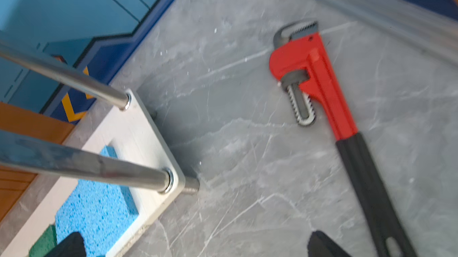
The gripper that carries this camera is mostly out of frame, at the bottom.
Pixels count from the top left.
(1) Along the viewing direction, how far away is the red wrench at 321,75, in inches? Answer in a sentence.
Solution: It's 10.5 in away.
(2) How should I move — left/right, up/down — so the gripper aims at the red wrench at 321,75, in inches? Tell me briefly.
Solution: 5.7 in right and 0.3 in up, roughly.
